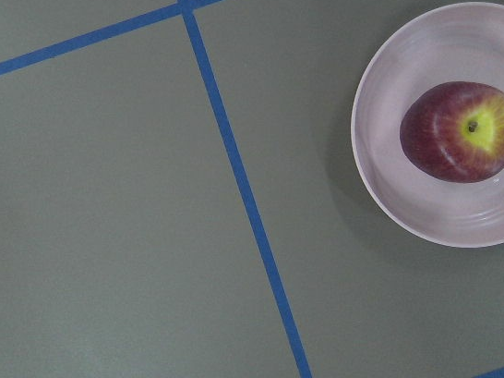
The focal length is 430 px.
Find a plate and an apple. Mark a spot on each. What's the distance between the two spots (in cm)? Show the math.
Plate: at (462, 41), depth ≈ 36.0 cm
Apple: at (458, 128), depth ≈ 30.5 cm
Difference in the image plane ≈ 8.5 cm
Depth difference = 36.0 - 30.5 = 5.5 cm
Distance = √(difference in the image plane² + depth difference²) = √(8.5² + 5.5²) = 10.1 cm
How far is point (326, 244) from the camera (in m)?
0.38
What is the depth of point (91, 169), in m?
0.38
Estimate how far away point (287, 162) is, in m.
0.38
